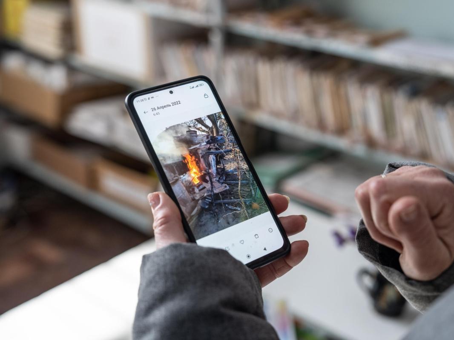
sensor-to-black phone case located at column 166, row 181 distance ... 21.9 inches
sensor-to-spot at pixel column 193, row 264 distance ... 17.8 inches
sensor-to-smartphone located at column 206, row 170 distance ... 22.3 inches
